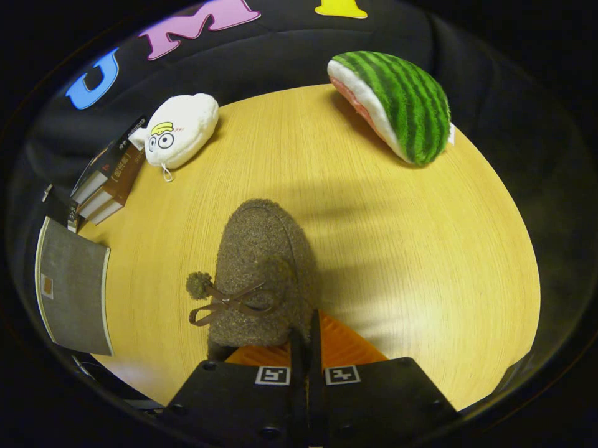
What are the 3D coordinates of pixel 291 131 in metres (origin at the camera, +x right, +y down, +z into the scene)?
(-0.015, -0.178, 0.311)

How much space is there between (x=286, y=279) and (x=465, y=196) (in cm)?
23.8

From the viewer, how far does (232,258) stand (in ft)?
0.450

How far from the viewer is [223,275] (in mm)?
131

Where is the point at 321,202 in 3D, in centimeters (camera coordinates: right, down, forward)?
(2.5, -2.8, 22.6)

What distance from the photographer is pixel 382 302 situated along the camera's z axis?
0.523 feet

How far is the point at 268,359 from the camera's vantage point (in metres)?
0.081

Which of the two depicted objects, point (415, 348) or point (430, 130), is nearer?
point (415, 348)

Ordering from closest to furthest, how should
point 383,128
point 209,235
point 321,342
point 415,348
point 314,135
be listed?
point 321,342
point 415,348
point 383,128
point 209,235
point 314,135

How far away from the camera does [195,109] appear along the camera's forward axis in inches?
11.23

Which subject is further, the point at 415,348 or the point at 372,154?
the point at 372,154

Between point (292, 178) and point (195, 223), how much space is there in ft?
0.485

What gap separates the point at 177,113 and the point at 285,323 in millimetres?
408

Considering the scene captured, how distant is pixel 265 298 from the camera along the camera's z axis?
114mm

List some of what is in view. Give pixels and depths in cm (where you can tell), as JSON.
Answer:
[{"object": "wooden table", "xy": [402, 249], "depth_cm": 18.0}, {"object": "watermelon-slice plush", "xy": [400, 102], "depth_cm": 16.5}, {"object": "brown fuzzy shoe", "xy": [263, 268], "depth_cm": 12.8}, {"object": "grey storage box", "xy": [72, 287]}, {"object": "white plush toy", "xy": [182, 131], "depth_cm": 27.8}]

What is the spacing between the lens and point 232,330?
3.98 inches

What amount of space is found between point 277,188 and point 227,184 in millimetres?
82

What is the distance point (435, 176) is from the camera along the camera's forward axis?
0.697 ft
